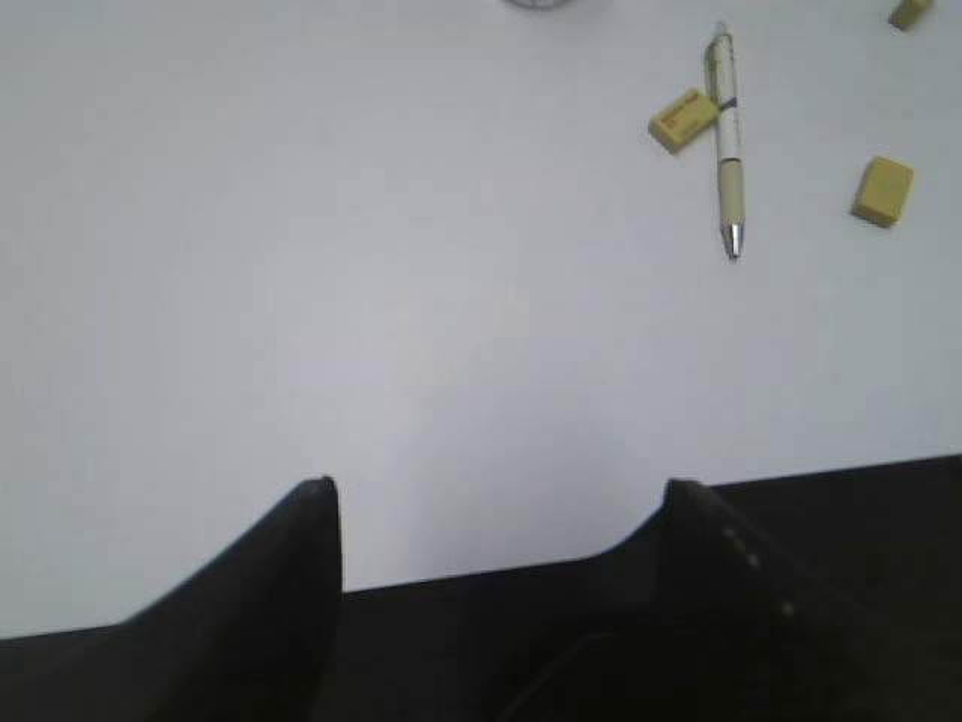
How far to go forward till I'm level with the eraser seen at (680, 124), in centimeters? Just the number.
30.6
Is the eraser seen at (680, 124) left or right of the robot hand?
right
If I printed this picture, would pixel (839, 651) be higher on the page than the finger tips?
no
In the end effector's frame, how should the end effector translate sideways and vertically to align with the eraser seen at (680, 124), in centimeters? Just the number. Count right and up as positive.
10.1, 3.6
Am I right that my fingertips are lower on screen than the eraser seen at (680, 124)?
yes
